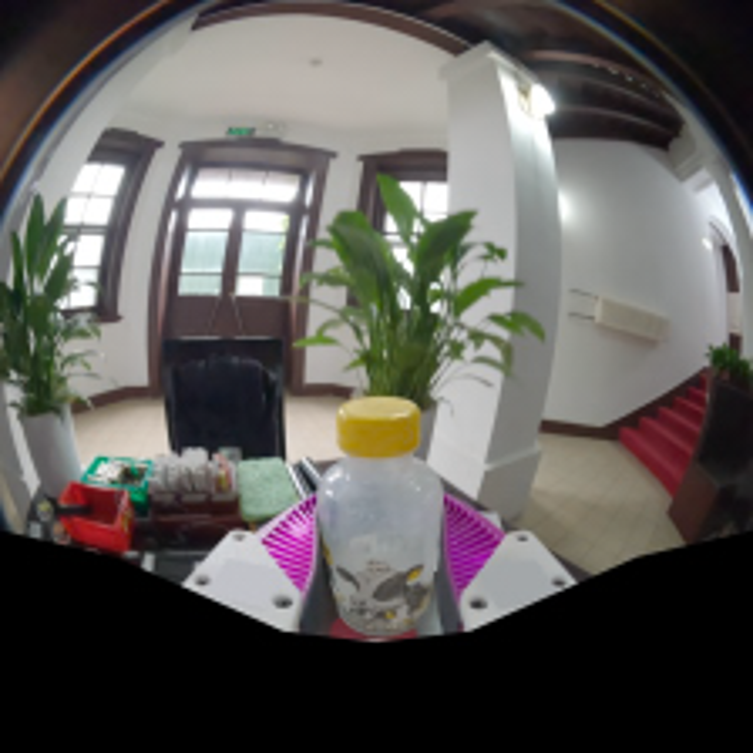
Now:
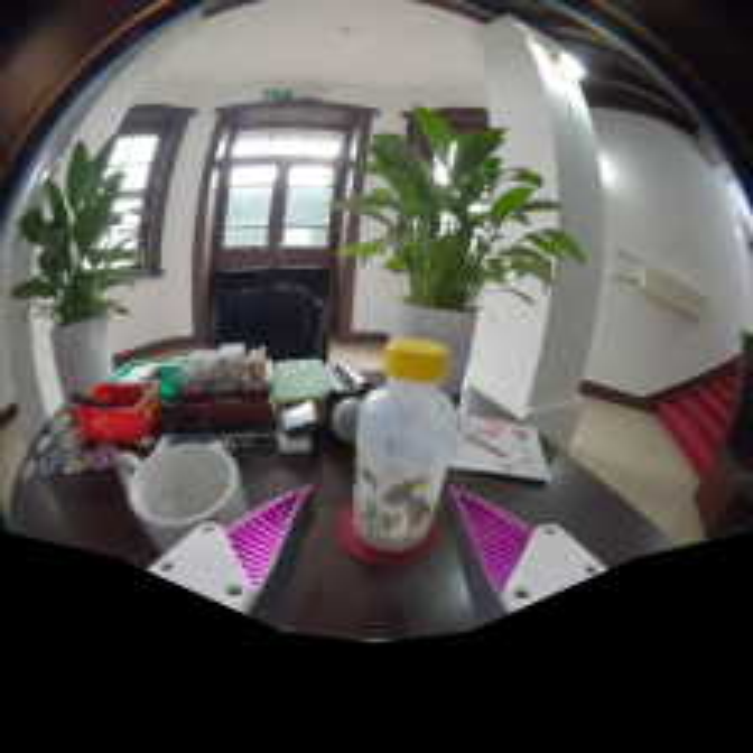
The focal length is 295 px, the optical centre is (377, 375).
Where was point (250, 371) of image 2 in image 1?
[216, 483]
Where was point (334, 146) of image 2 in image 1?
[290, 190]
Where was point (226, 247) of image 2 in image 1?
[181, 294]
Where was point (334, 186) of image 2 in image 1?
[287, 233]
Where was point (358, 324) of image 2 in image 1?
[310, 376]
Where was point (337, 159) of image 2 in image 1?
[293, 204]
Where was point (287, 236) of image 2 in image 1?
[240, 285]
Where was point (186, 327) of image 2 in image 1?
[142, 377]
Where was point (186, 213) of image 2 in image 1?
[144, 256]
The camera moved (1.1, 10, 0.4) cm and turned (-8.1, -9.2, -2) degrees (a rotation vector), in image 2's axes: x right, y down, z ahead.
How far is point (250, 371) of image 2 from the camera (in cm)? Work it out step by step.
Match in image 1: (216, 483)
Lens distortion: too large to triangulate
Depth by eye ≈ 40.9 cm
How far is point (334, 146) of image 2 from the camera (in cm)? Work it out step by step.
Match in image 1: (290, 190)
Lens distortion: too large to triangulate
Depth by eye ≈ 275.5 cm
